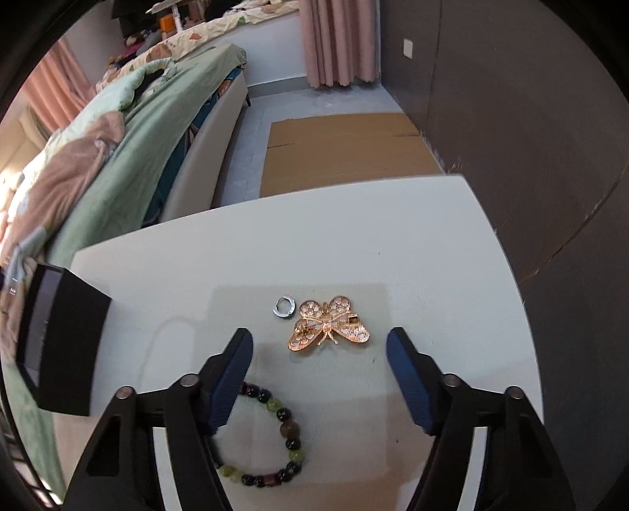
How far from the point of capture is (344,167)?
2.715 ft

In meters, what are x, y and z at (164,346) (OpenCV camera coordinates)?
(-0.105, 0.052, 0.136)

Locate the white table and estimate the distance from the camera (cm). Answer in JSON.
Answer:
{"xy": [354, 236], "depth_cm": 15.5}

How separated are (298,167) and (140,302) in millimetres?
817

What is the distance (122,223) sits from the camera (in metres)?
0.303

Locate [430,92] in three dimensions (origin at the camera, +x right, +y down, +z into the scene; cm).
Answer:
(44.1, -69.9, 68.4)

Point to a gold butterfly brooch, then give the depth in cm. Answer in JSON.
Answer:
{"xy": [328, 324], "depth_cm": 12.8}

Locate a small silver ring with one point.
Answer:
[283, 307]

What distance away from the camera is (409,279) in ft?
0.449

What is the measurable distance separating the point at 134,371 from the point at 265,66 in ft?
5.400

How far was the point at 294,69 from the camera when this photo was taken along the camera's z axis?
1.123 metres

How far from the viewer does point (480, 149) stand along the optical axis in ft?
1.725

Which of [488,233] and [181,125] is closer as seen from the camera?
[488,233]

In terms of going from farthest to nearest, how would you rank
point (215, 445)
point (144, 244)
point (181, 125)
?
point (181, 125)
point (144, 244)
point (215, 445)

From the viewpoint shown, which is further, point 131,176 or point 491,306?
point 131,176

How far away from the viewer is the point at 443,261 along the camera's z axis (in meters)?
0.138

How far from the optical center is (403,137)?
89.2cm

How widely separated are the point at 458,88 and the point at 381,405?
2.860 ft

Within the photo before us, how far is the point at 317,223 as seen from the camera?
0.163m

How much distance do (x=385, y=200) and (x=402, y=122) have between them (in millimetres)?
1090
